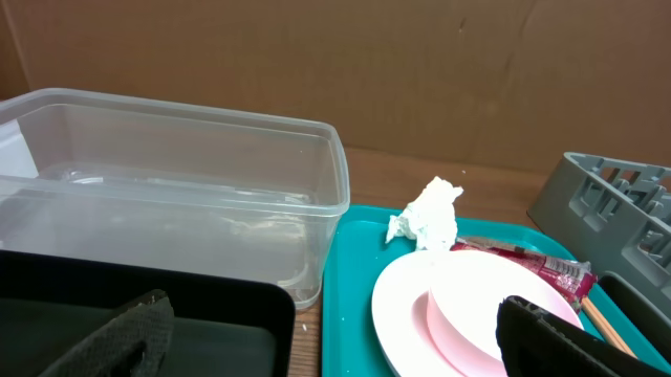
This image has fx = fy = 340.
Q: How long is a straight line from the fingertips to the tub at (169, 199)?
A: 0.181 meters
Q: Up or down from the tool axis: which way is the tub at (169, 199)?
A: down
